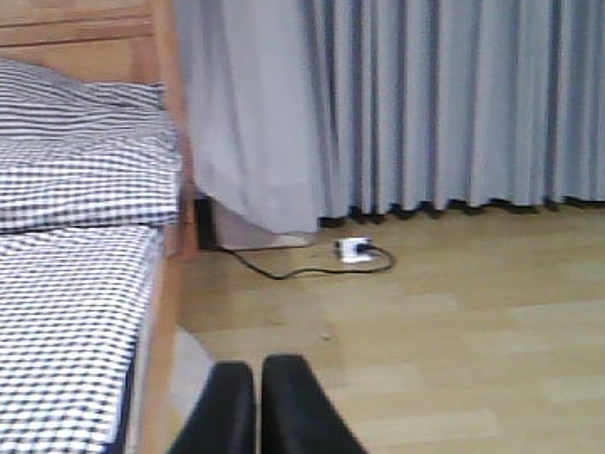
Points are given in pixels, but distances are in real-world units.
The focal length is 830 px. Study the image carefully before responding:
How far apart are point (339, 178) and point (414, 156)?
0.829 feet

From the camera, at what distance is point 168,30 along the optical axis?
1.970 metres

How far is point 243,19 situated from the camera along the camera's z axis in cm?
229.3

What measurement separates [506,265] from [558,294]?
0.680 feet

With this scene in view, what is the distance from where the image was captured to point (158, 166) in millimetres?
1543

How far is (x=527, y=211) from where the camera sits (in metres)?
2.755

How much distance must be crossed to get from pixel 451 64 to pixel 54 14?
1225 millimetres

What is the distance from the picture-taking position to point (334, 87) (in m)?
2.560

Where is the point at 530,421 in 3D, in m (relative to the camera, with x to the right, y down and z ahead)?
(0.443, 0.379, 1.672)

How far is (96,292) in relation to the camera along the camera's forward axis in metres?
1.180

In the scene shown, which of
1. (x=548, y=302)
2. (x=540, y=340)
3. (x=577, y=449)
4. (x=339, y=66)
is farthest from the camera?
(x=339, y=66)

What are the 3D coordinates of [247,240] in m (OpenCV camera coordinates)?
(-0.167, 0.041, 2.518)

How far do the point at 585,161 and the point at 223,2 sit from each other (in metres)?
1.257

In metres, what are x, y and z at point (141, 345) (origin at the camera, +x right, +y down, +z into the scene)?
(-0.216, 0.160, 1.112)

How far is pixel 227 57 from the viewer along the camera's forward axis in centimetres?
232.1

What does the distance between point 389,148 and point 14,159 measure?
4.100 feet

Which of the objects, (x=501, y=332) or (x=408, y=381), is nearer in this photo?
(x=408, y=381)

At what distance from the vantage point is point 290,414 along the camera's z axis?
10.5 centimetres

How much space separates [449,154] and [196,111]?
84.8 cm

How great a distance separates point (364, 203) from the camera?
268.6 centimetres

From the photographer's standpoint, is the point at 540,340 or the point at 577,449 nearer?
the point at 577,449

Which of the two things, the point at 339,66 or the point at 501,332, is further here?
the point at 339,66

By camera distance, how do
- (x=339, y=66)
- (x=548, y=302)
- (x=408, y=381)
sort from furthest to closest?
(x=339, y=66) → (x=548, y=302) → (x=408, y=381)
